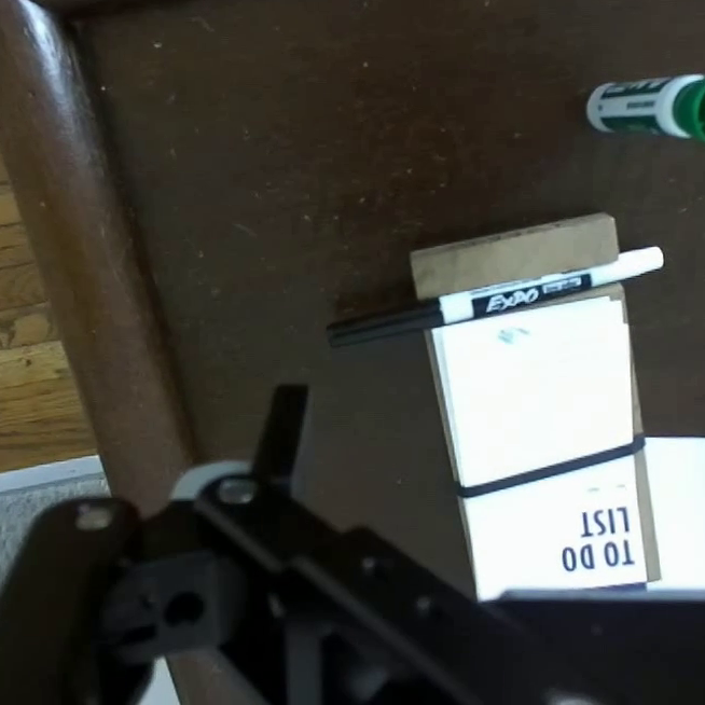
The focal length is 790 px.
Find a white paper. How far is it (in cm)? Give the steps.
Location: (531, 363)
Edges: (445, 408), (629, 373)
Span in pixels = sqrt((629 - 445)**2 + (408 - 373)**2) = 187 px
True span ~ 7.5 cm
Distance from the camera = focal length * true span / span in pixels = 790 * 7.5 / 187 = 31.7 cm
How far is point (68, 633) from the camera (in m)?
0.086
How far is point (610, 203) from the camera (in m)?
0.320
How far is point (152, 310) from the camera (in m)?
0.335
